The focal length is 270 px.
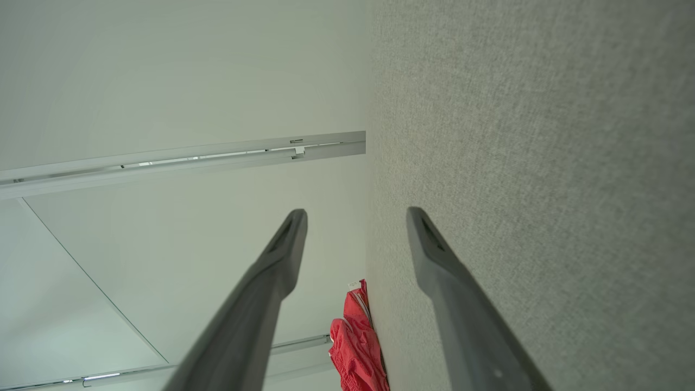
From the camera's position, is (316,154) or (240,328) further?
(316,154)

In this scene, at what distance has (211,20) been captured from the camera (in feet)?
1.853

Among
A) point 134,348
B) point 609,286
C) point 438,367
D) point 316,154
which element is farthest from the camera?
point 134,348

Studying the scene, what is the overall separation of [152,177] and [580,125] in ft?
2.974

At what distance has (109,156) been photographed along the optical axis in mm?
690

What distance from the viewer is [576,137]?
0.323 feet

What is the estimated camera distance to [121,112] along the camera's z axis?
2.093 feet

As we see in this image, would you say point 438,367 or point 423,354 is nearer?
point 438,367

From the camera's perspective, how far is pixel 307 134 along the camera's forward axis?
0.747m

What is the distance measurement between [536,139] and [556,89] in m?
0.021

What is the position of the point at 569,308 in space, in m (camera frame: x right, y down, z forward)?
(0.096, 0.049, 0.113)

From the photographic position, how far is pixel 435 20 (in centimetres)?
17.3

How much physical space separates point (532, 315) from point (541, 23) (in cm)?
13.4

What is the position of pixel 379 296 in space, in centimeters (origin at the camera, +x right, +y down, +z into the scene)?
(5.4, 17.3, 45.6)

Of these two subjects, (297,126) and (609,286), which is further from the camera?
(297,126)

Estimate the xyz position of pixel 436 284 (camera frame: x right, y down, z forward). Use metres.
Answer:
(0.026, 0.026, 0.079)

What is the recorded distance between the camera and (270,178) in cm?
80.7

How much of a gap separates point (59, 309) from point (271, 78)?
3.737ft

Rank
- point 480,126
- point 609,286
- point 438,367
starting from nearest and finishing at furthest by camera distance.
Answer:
point 609,286 < point 480,126 < point 438,367

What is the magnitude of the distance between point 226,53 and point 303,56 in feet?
0.573

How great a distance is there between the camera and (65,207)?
0.742 meters

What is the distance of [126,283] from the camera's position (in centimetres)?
94.1

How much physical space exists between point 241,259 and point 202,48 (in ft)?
2.241
